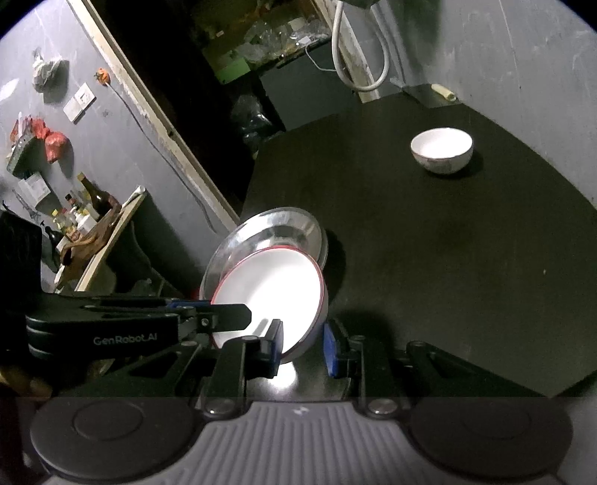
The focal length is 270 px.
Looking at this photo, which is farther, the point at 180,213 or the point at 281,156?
the point at 180,213

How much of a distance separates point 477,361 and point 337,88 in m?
1.28

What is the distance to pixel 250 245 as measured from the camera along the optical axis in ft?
1.19

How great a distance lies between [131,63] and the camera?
69.7 centimetres

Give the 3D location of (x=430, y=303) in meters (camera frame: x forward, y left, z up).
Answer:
(0.222, -0.112, -0.040)

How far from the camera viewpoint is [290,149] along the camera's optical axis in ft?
1.91

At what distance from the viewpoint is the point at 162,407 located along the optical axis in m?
0.05

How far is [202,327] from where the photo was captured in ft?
0.45

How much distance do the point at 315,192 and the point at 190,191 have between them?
810mm

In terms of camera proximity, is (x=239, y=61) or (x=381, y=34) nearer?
(x=381, y=34)

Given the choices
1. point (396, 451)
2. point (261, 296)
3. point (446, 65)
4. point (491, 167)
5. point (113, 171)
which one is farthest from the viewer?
point (113, 171)

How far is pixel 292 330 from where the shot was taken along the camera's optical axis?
0.545 ft

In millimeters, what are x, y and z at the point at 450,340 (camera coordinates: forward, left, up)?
(192, -118, -66)

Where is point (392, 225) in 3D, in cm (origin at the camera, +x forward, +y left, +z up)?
(30.3, -10.3, 3.7)

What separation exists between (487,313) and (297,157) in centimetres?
45.4

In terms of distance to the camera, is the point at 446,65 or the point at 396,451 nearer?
the point at 396,451

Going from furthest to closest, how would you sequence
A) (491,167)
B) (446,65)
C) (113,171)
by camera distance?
(113,171), (446,65), (491,167)

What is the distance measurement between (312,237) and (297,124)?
44.53 inches

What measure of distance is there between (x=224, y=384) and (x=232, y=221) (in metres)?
1.18

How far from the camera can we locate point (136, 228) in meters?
1.11

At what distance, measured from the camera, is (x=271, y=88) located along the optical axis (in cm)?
110.0

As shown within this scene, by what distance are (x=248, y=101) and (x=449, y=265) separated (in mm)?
1962

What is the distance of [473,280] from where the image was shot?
21.4cm
